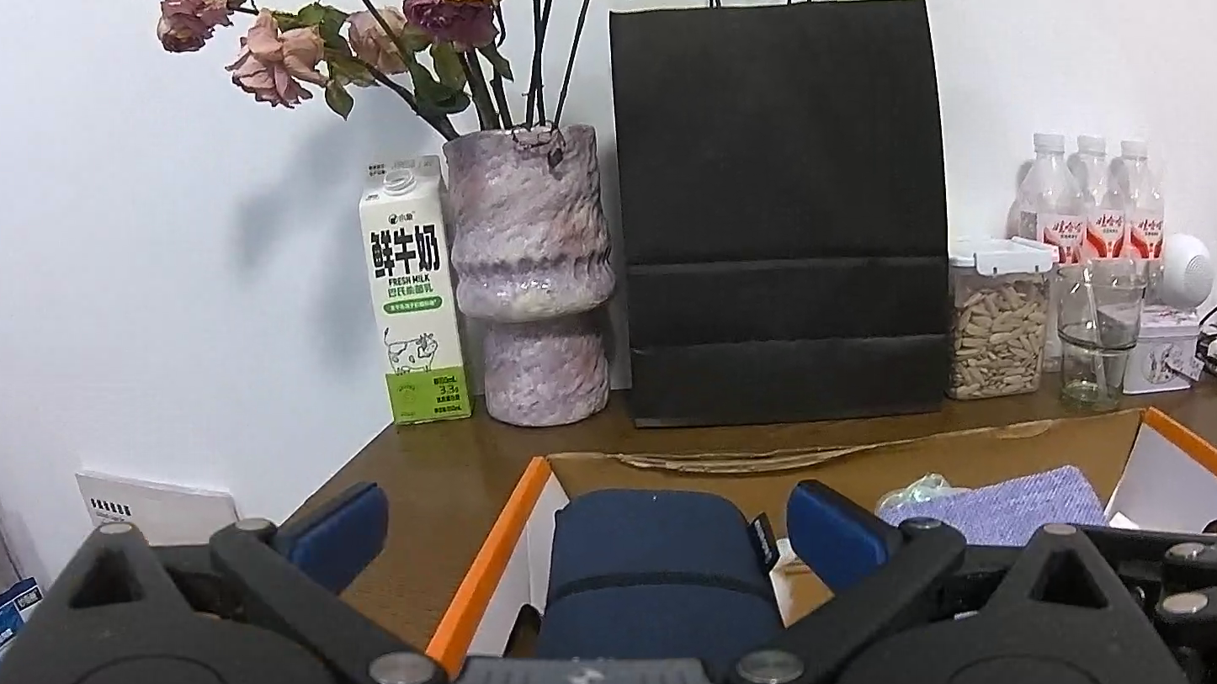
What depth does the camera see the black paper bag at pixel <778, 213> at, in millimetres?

Approximately 460 mm

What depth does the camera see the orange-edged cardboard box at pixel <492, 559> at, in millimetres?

Approximately 215 mm

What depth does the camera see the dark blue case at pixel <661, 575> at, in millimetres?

Approximately 174 mm

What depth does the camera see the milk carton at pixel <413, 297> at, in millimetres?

Approximately 538 mm

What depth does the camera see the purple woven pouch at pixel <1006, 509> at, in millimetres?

Approximately 207 mm

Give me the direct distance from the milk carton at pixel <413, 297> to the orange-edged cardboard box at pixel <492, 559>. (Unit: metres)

Approximately 0.362 m

